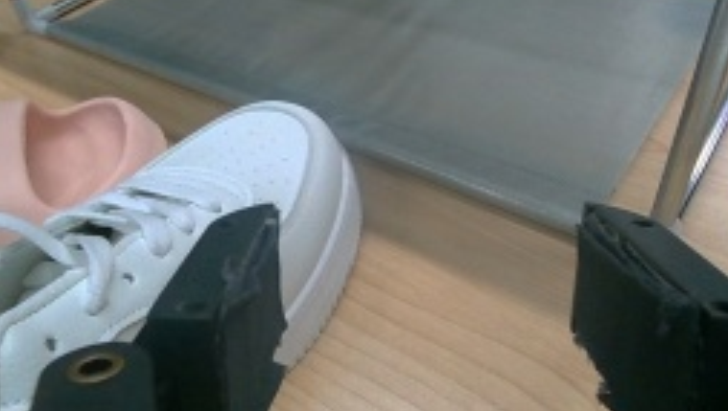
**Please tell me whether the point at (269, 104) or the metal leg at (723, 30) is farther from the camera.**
the point at (269, 104)

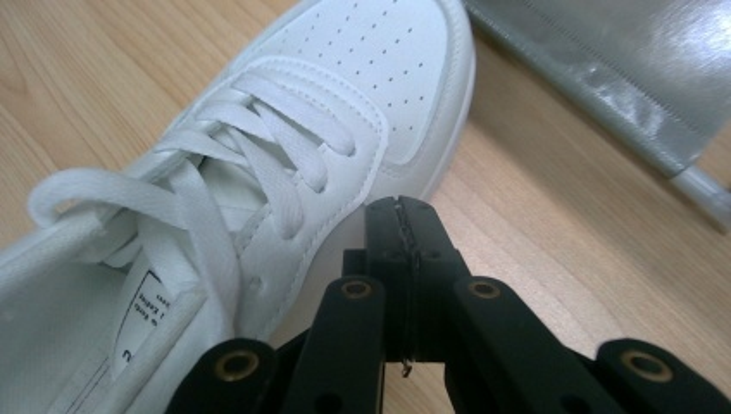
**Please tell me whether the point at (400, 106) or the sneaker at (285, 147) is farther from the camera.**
the point at (400, 106)

